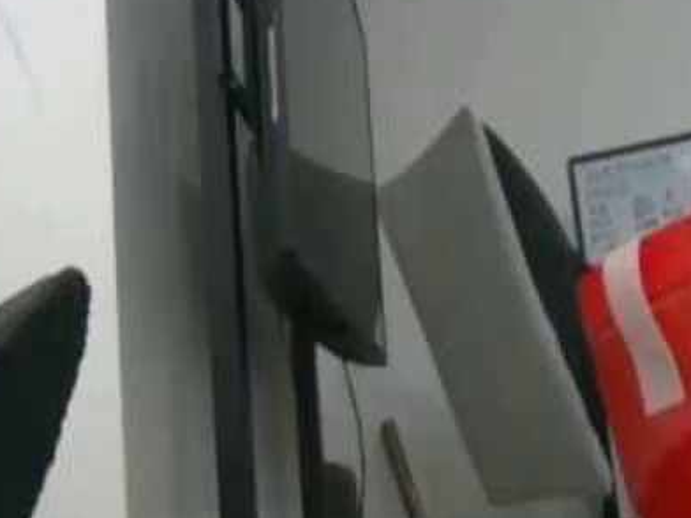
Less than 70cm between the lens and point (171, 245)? no
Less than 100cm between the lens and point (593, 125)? no
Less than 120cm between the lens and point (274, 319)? no
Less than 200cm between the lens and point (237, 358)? yes
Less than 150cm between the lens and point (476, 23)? no
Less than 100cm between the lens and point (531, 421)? no
